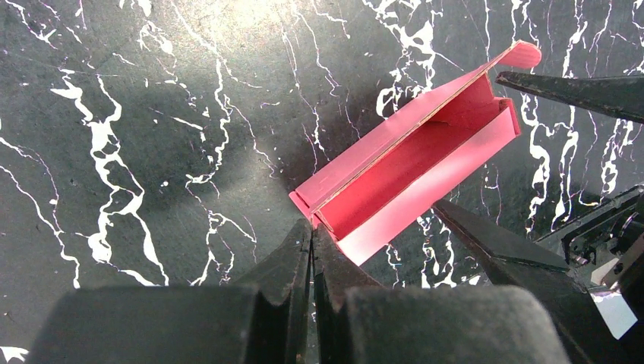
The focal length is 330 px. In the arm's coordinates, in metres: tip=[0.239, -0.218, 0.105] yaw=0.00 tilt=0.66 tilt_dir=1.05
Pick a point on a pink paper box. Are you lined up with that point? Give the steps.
Pink paper box: pixel (403, 166)
Going straight down, the gripper lands at: (266, 173)
Offset right in the picture ≈ 0.069 m
Offset up in the picture ≈ 0.013 m
Picture right, in the arm's axes = (cos(yaw), sin(yaw)) = (cos(0.00), sin(0.00)) = (1.000, 0.000)
Picture up, in the arm's axes = (-sin(yaw), cos(yaw)) = (0.000, 1.000)
Move = offset right · picture right + offset up · picture up = 0.069 · (1.000, 0.000) + 0.013 · (0.000, 1.000) = (0.069, 0.013) m
Target = tip + move = (0.239, -0.218) + (0.069, 0.013) = (0.308, -0.205) m
Distance to move = √(0.069² + 0.013²) = 0.070 m
Lined up (within 0.02 m)? 0.070 ≥ 0.02, so no
